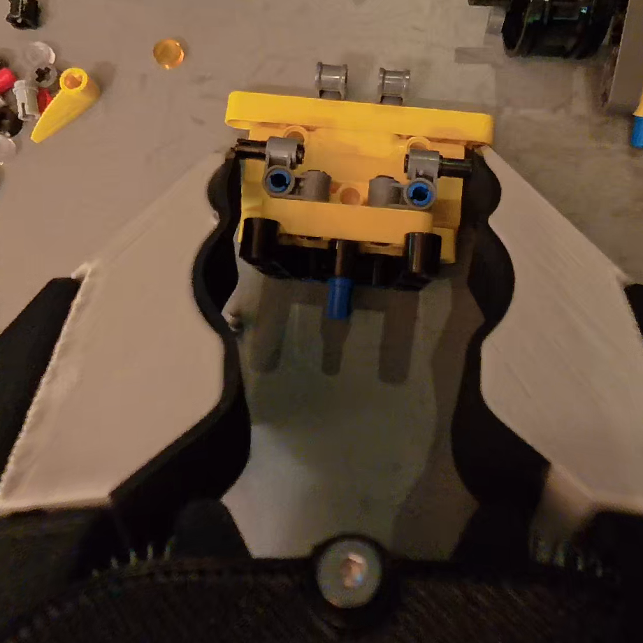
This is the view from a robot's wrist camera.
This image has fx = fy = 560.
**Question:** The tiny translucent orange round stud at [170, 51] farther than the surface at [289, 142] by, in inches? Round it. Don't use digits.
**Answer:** one inch

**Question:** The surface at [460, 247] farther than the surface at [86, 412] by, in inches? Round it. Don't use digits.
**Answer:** three inches

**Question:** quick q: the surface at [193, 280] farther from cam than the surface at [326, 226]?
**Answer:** no

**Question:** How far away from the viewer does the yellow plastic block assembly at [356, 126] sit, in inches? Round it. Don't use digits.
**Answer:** five inches

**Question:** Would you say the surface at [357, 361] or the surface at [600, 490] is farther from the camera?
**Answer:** the surface at [357, 361]

